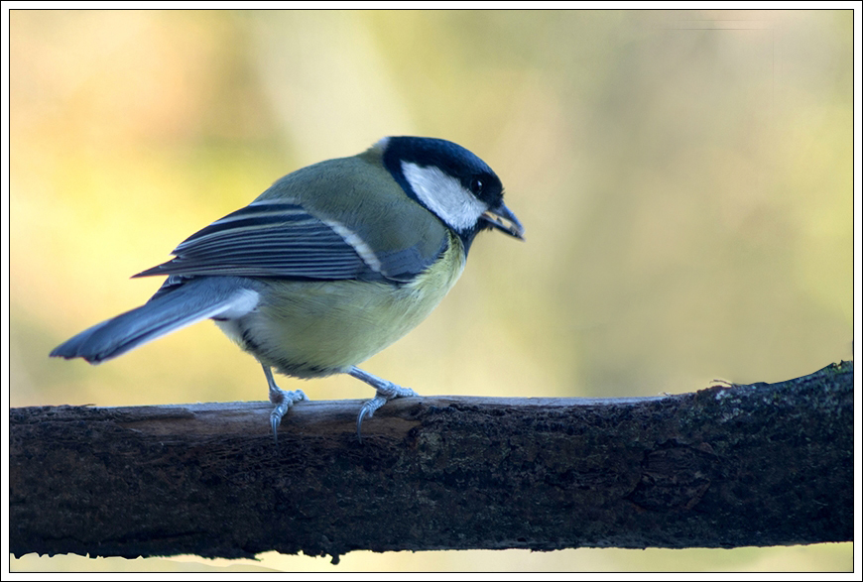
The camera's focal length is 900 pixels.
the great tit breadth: 6 centimeters
